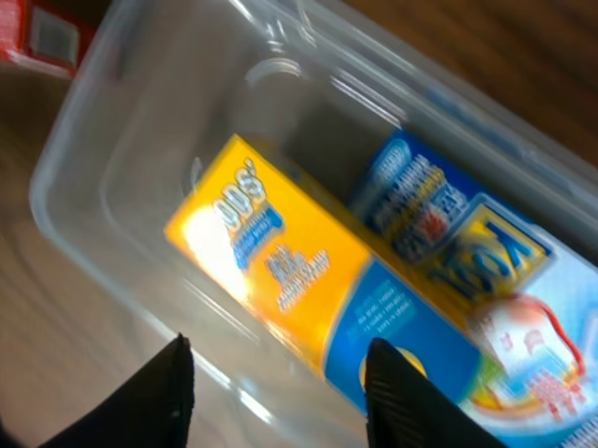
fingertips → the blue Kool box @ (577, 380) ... 16.9 cm
